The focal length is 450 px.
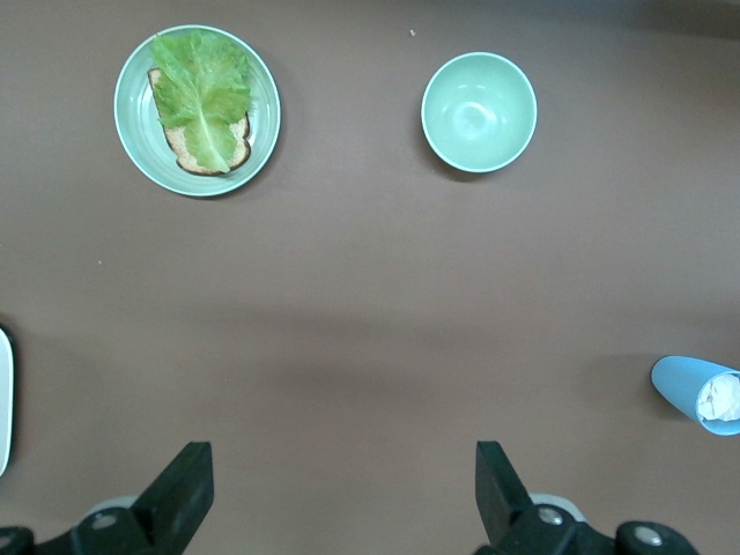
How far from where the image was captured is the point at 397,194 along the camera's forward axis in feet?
1.894

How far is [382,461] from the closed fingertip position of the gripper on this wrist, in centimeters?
49.5

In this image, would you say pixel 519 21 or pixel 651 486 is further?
pixel 651 486

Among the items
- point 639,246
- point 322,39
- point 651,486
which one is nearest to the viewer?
point 322,39

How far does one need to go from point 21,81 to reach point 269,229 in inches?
13.91

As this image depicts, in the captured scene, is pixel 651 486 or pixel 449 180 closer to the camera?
pixel 449 180

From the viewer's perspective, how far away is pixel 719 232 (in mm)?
591

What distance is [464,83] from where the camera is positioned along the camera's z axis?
535 millimetres

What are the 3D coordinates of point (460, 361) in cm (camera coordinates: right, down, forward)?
(11.8, 10.6, 60.6)

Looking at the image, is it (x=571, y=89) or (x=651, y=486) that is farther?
(x=651, y=486)

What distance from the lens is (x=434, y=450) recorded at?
2.038 ft

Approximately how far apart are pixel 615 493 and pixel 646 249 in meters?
0.349

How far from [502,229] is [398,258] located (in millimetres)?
141

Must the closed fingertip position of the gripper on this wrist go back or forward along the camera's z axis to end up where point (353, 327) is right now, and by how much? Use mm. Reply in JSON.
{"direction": "forward", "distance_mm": 433}

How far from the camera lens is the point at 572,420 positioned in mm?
620

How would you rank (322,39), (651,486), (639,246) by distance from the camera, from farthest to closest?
(651,486) > (639,246) > (322,39)

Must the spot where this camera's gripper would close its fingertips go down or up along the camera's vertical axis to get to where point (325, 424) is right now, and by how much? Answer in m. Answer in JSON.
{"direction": "down", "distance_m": 0.133}

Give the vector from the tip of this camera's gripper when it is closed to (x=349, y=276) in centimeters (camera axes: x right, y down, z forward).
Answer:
(-2.1, -7.0, 42.5)

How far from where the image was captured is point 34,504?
62.1 cm

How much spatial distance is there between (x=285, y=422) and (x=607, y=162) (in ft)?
1.803

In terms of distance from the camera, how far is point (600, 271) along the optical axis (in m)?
0.595

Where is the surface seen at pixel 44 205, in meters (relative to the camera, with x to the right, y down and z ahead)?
(-0.423, -0.099, 0.570)

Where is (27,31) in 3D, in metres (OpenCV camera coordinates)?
(-0.423, -0.306, 0.545)

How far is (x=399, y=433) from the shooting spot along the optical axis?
61.7 centimetres

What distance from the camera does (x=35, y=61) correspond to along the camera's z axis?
1.801 feet

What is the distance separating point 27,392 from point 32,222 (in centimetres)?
23.0

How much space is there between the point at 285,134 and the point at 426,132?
17.9 cm
